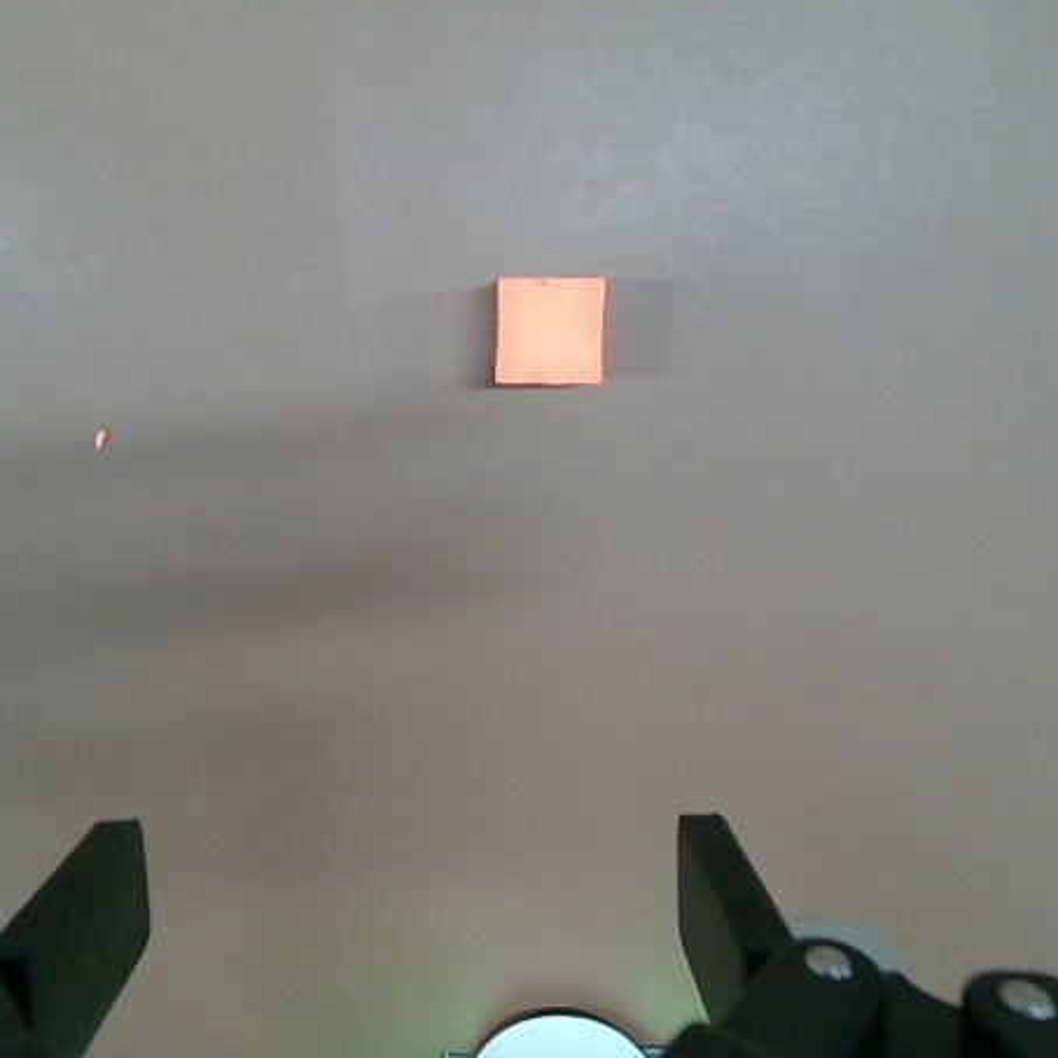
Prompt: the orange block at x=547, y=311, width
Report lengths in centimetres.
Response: 6.0 centimetres.

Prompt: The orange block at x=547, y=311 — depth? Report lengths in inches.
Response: 20.8 inches.

